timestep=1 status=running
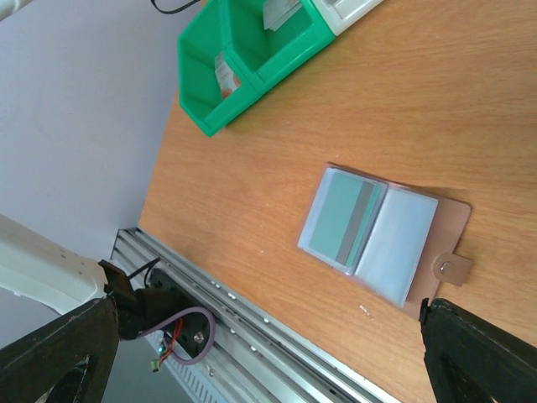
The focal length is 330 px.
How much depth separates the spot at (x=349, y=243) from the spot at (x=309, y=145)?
That's about 0.076 m.
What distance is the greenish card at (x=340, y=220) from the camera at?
That's 0.336 m.
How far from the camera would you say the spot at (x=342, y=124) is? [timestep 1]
Its depth is about 0.372 m.
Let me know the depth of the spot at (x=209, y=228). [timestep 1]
Close to 0.515 m.
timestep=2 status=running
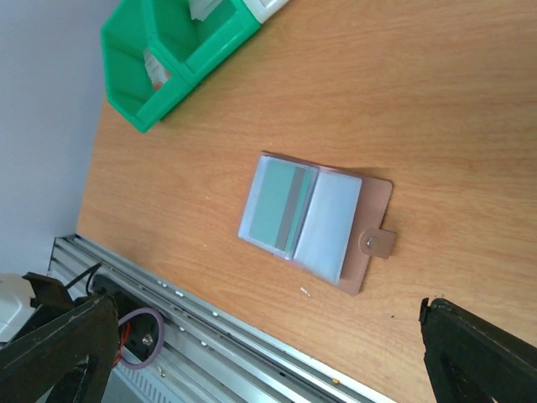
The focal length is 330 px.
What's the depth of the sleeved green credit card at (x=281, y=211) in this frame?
The camera is 0.338 m from the sleeved green credit card at (x=281, y=211).
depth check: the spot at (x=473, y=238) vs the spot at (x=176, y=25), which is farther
The spot at (x=176, y=25) is further away.
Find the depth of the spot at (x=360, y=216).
It's roughly 0.295 m from the lens.
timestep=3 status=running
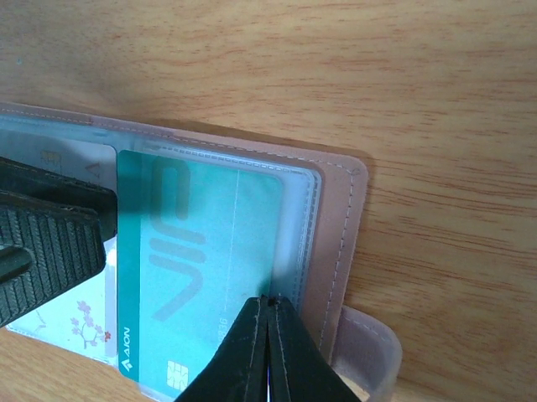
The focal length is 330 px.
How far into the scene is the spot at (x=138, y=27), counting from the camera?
It's roughly 0.105 m from the lens.
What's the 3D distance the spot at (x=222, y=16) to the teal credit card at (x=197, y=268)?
Roughly 0.073 m in a straight line.
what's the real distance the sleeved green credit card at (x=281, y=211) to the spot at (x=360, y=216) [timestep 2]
approx 0.081 m
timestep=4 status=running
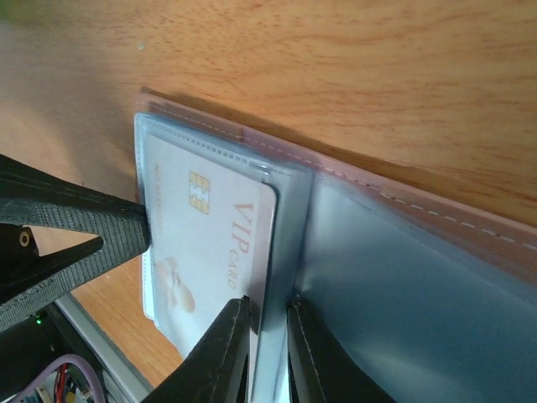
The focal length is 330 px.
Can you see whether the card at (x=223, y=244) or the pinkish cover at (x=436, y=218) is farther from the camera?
It's the card.
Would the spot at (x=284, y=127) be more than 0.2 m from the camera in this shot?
No
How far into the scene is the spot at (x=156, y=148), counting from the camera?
About 0.106 m from the camera.
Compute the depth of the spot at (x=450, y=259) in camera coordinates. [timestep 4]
Its depth is about 0.061 m.
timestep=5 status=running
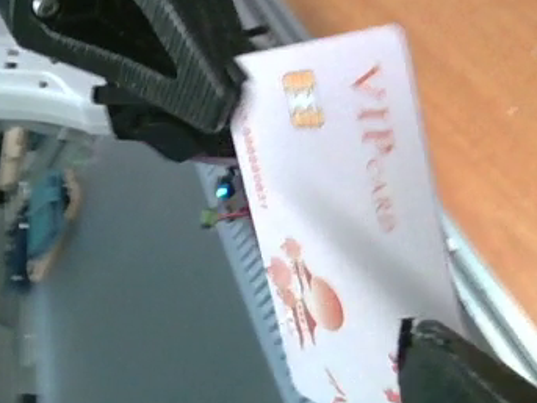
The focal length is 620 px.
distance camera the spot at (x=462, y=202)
It's 0.364 m away.
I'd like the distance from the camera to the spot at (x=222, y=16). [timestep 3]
Maybe 0.092 m.
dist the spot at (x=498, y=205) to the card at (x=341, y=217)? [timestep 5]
My estimate is 0.245 m.
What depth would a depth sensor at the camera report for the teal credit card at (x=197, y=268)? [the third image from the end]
About 0.100 m.
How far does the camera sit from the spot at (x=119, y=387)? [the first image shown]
Estimated at 0.616 m.
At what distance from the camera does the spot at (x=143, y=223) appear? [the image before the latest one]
Looks like 0.122 m.
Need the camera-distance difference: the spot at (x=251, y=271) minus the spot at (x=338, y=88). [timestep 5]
It's 0.375 m farther away.
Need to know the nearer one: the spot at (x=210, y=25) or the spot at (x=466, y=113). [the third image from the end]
Looks like the spot at (x=466, y=113).
